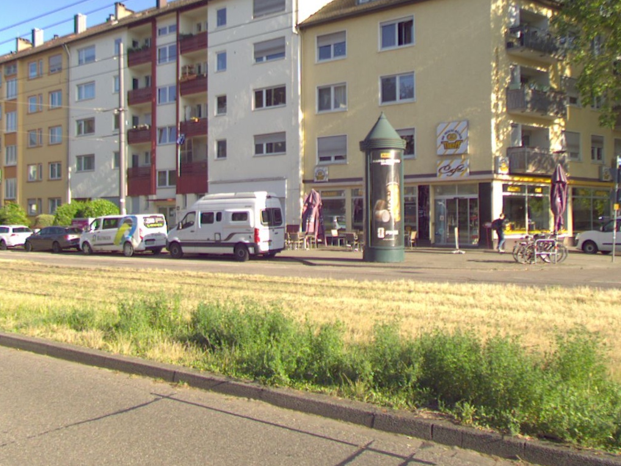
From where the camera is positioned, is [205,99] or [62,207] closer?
[205,99]

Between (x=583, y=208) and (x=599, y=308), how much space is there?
30546mm

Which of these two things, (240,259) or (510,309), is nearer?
(510,309)

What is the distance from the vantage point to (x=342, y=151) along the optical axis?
33.8 meters

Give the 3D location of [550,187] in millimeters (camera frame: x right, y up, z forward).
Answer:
(12267, 2318, 32159)

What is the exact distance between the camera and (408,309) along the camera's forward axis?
369 inches

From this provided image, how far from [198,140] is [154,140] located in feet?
12.7

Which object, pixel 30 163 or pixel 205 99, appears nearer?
pixel 205 99

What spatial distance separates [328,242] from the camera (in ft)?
113

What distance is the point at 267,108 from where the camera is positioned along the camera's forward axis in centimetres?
3886

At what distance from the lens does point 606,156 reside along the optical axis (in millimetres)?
35620

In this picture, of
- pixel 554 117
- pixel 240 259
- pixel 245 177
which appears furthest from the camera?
pixel 245 177

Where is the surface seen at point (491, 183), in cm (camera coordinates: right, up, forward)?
(846, 229, 2930)

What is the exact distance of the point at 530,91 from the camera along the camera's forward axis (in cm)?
2963

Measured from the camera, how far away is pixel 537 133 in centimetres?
3263

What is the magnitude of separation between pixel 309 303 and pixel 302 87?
26.4 meters

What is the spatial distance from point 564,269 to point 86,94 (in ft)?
125

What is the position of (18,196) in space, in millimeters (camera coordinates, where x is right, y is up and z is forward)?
(-25179, 3044, 50719)

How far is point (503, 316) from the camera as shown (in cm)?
883

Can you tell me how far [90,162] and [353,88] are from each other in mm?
23532

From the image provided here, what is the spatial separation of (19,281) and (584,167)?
29723 mm

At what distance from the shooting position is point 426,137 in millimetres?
31005

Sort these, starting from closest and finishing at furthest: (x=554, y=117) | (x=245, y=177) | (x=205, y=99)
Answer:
(x=554, y=117)
(x=245, y=177)
(x=205, y=99)
